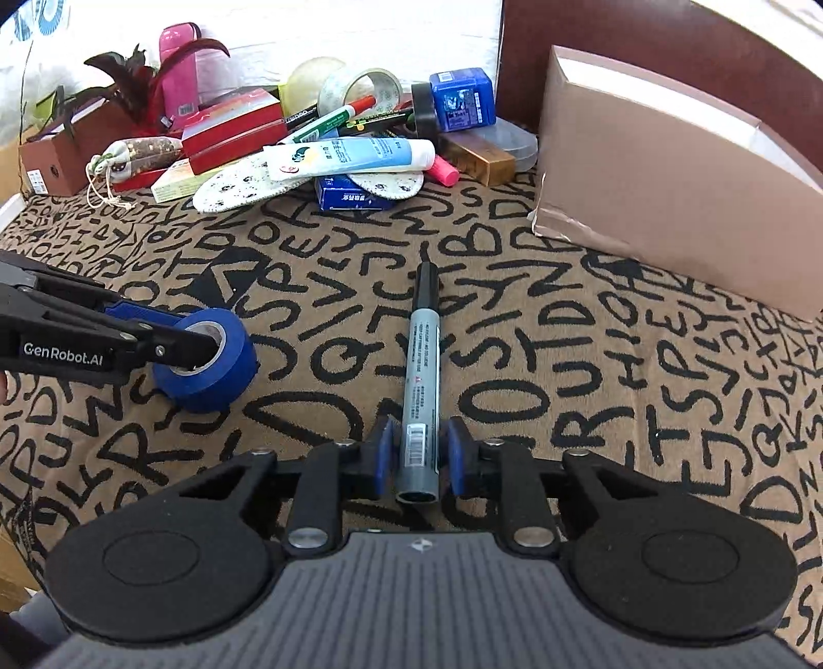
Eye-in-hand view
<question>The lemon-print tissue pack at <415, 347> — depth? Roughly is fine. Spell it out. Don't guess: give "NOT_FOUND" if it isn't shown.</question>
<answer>NOT_FOUND</answer>
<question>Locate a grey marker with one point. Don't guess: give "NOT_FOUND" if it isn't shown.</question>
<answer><422, 381></answer>
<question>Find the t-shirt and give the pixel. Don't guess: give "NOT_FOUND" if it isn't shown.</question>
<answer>NOT_FOUND</answer>
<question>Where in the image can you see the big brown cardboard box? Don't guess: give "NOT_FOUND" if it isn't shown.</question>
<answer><669, 170></answer>
